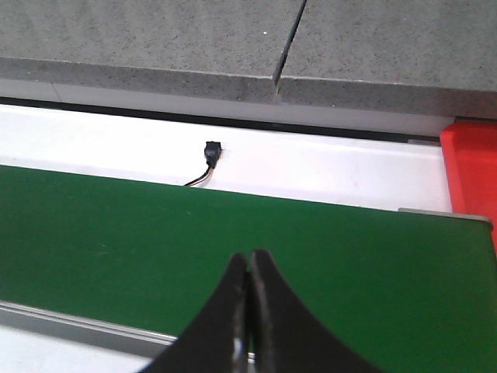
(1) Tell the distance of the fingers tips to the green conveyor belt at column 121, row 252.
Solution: My estimate: 10.4 in.
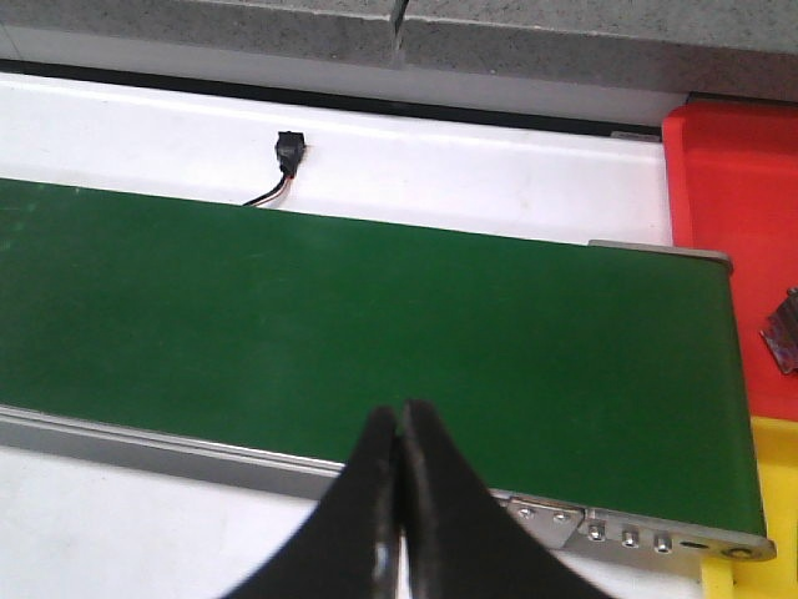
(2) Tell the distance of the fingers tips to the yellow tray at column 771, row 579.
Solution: My estimate: 11.7 in.
